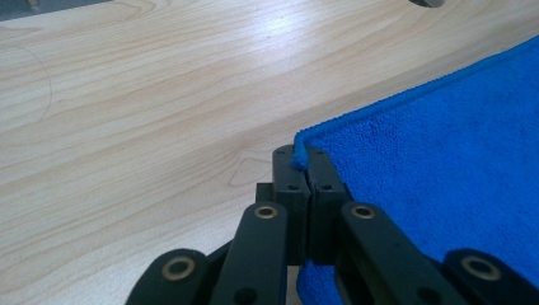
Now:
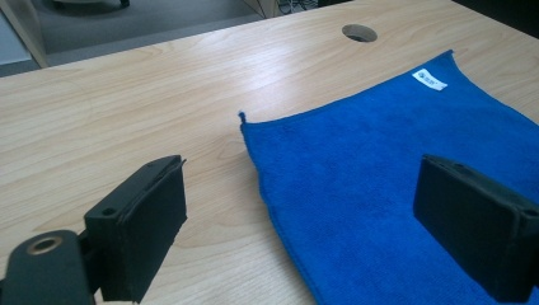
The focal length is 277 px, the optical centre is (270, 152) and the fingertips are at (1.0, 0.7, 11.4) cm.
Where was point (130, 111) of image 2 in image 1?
[106, 100]
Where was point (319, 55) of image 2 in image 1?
[368, 24]
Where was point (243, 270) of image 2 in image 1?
out of view
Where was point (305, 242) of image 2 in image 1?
out of view
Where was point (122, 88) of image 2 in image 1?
[97, 62]
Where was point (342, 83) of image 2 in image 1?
[400, 70]
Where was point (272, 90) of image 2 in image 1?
[304, 77]
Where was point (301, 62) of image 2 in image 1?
[345, 35]
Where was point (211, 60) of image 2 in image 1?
[223, 24]
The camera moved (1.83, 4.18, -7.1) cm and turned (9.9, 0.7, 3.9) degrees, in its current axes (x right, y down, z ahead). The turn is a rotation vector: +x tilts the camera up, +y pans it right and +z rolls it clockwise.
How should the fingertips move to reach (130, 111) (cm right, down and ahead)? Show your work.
Same point in image 1: (106, 100)
Lens distortion: small
With the camera's turn undone = (106, 100) rotated by (-9.9, -0.7, -3.9) degrees = (102, 159)
Disparity in y = 159 - 111 = 48 px
Pixels from centre = 159 - 152 = 7 px
Depth = (focal length * move down - pixels from centre * move ahead) / disparity = (277 * 4.18 - 7 * (-7.1)) / 48 = (1157.86 - (-49.7)) / 48 = 1207.56 / 48 = 25.2 cm
Right of the camera = (x - centre x) * depth / focal length = (130 - 270) * 25.2 / 277 = -12.7 cm
Down from the camera = (y - centre y) * depth / focal length = (111 - 152) * 25.2 / 277 = -3.7 cm
Offset = (right, down, depth) - fingertips = (-12.7, -3.7, 25.2) - (1.0, 0.7, 11.4) = (-13.7, -4.4, 13.8) cm
Would closing now pinch that exact spot? no
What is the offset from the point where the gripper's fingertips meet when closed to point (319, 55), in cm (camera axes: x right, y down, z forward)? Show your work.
Same point in image 1: (368, 24)
Lens distortion: small
With the camera's turn undone = (368, 24) rotated by (-9.9, -0.7, -3.9) degrees = (351, 73)
Disparity in x = 351 - 319 = 32 px
Pixels from centre = 351 - 270 = 81 px
Depth = (focal length * move right - pixels from centre * move ahead) / disparity = (277 * 1.83 - 81 * (-7.1)) / 32 = (506.91 - (-575.1)) / 32 = 1082.01 / 32 = 33.8 cm
Right of the camera ~ 6.1 cm
Down from the camera ~ -12.0 cm
Offset = (right, down, depth) - fingertips = (6.1, -12.0, 33.8) - (1.0, 0.7, 11.4) = (5.1, -12.7, 22.4) cm
Would closing now pinch that exact spot? no
